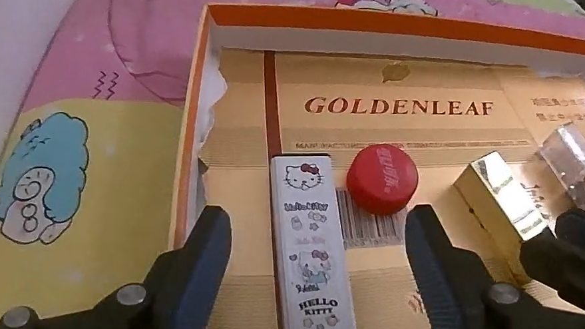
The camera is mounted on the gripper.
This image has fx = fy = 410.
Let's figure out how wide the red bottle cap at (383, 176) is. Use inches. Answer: ~1.1 in
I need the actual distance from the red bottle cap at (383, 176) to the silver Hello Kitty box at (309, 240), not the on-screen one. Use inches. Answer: ~1.6 in
